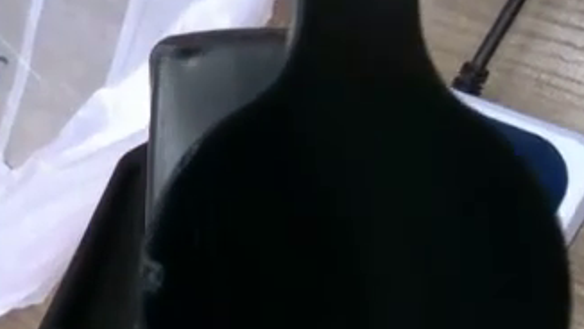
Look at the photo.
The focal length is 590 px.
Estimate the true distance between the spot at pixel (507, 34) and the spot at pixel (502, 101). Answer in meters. About 0.023 m apart.
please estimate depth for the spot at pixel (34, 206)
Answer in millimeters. 214 mm.
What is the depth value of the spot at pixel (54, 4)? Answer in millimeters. About 277 mm from the camera.
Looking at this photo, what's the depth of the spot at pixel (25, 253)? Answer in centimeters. Roughly 22.3 cm.
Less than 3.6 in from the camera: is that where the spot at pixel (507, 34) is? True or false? false
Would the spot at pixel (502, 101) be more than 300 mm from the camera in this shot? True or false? false
